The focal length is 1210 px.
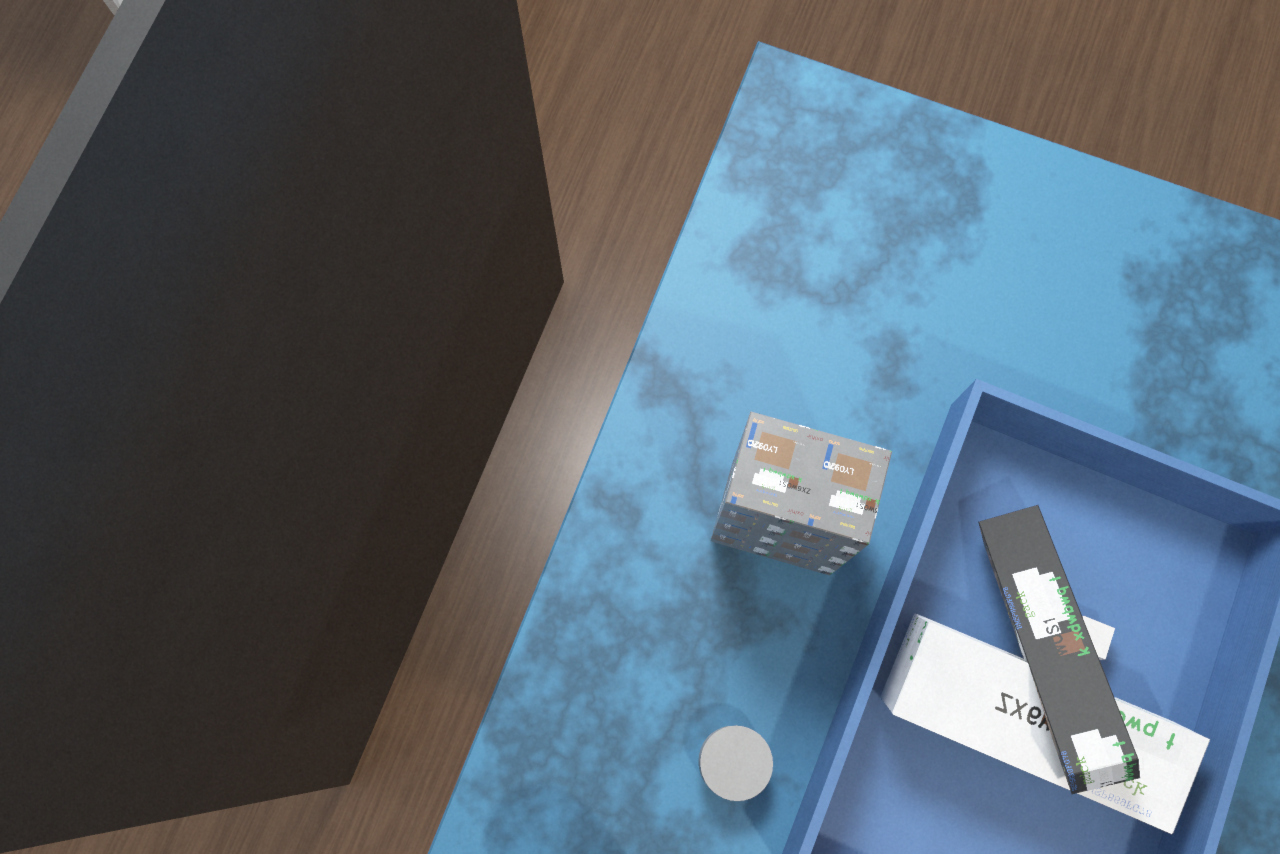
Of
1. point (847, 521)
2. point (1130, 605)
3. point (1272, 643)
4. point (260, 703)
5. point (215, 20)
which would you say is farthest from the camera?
point (260, 703)

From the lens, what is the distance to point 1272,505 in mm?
877

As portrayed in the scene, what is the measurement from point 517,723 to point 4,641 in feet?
1.198

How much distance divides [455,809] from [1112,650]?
511 millimetres

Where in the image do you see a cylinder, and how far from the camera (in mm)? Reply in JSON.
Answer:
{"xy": [735, 763], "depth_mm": 877}

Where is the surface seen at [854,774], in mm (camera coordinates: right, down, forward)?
(160, 259, 901)

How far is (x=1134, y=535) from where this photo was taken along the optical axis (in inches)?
37.18

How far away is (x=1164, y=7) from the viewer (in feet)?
6.601

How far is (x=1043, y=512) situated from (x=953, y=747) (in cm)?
19.6

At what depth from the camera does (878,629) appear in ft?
2.865

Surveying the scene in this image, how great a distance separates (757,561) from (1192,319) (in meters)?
0.413

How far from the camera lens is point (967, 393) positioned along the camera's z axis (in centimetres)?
91.3

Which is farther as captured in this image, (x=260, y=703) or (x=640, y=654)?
(x=260, y=703)

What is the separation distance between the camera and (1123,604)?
932 millimetres

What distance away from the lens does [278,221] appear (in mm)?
833

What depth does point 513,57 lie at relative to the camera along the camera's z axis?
1.216 metres

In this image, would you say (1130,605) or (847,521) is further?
(1130,605)

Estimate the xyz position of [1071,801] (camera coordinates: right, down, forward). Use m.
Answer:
(0.320, 0.278, 0.896)
